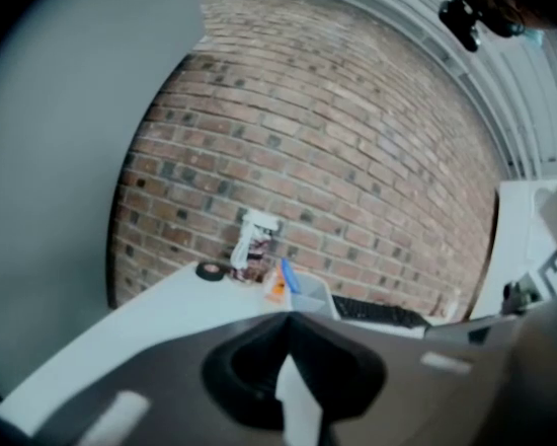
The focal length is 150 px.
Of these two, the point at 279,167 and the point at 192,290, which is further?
the point at 279,167

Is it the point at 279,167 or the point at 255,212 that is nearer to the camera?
the point at 255,212

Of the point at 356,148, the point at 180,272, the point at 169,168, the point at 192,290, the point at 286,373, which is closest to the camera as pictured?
the point at 286,373

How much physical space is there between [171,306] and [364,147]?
64.2 cm

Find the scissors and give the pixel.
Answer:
(288,276)

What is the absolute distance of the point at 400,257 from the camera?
468mm

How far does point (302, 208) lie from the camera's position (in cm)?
43.3

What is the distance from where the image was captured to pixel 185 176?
404 mm

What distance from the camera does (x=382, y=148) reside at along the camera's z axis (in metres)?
0.446

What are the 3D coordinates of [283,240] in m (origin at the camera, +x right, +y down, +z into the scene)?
(0.013, 0.051, 0.432)

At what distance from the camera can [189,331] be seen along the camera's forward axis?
0.166m

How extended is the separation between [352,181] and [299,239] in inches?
9.73

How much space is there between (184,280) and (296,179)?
0.377m

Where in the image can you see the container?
(309, 293)

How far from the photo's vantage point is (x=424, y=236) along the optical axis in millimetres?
477

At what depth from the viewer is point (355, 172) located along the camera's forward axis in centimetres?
44.1

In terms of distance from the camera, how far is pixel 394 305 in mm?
464

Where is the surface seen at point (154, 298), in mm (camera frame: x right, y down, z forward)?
(-206, 119, 195)

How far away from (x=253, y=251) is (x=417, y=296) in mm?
747
